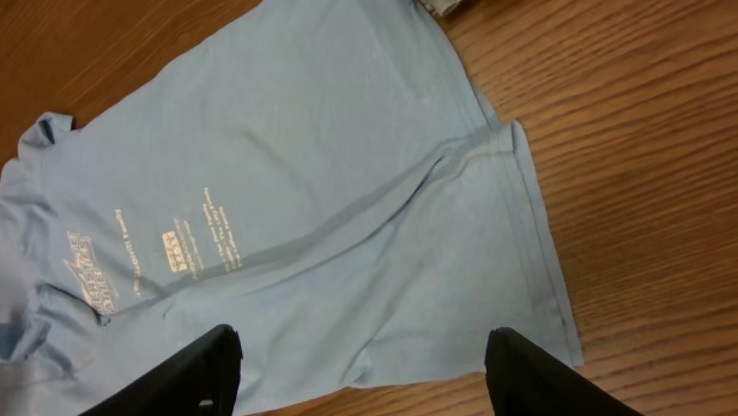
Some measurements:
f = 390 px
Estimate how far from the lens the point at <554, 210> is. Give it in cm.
27.4 cm.

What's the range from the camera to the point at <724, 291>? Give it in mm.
246 mm.

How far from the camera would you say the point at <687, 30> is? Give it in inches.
9.6 in.

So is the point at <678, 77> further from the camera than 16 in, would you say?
No.

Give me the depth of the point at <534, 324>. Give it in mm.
282 mm.

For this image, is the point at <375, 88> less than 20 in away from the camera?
Yes.

